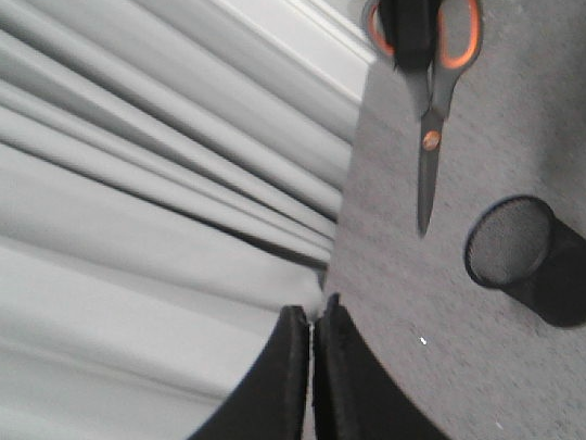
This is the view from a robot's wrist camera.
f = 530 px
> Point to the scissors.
<428, 93>
